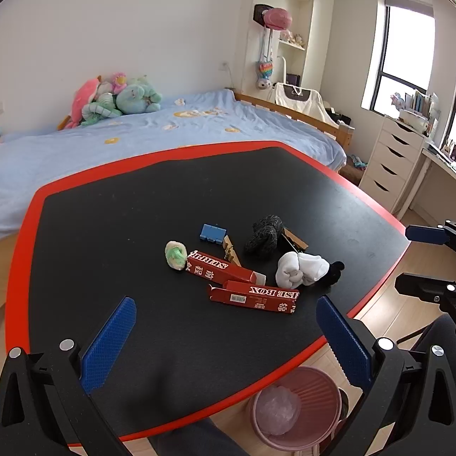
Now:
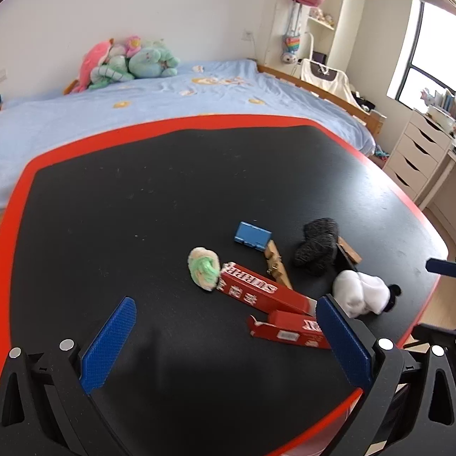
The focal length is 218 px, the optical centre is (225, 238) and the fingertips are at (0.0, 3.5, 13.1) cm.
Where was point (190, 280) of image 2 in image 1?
[166, 264]
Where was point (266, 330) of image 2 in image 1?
[220, 295]
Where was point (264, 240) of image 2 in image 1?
[221, 236]
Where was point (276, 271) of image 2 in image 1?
[229, 256]
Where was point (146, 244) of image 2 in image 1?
[134, 247]
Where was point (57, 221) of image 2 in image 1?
[67, 234]
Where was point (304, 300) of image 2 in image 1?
[250, 273]
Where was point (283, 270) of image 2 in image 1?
[234, 254]
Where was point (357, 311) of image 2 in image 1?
[296, 279]
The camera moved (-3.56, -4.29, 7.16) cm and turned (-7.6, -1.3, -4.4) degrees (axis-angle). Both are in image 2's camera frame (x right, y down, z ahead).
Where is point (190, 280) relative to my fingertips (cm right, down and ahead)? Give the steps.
Match in image 1: (166, 264)
Lens distortion: small
With the camera's turn undone = (166, 264) rotated by (7.6, 1.3, 4.4) degrees = (171, 231)
Parallax in y = 231 - 280 = -49 px
Pixels from centre = 231 - 238 = -7 px
Depth = (focal length · move down - pixels from centre · move ahead) / parallax = (218 · (-4.29) - (-7) · 7.16) / (-49) = (-935.22 - (-50.12)) / (-49) = -885.1 / (-49) = 18.1 cm
Right of the camera = (x - centre x) · depth / focal length = (190 - 225) · 18.1 / 218 = -2.9 cm
Down from the camera = (y - centre y) · depth / focal length = (280 - 238) · 18.1 / 218 = 3.5 cm
From the fingertips = (right, down, depth) - fingertips = (-2.9, 3.5, 18.1) - (0.0, 3.5, 13.1) = (-2.9, 0.0, 5.0) cm
Between the fingers? no
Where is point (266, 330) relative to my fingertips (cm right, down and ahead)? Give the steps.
Match in image 1: (220, 295)
Lens distortion: too large to triangulate
Depth by eye ≈ 15.7 cm
Right of the camera ≈ 3.1 cm
Down from the camera ≈ 7.2 cm
From the fingertips = (right, down, depth) - fingertips = (3.1, 7.2, 15.7) - (0.0, 3.5, 13.1) = (3.1, 3.7, 2.6) cm
Between the fingers? no
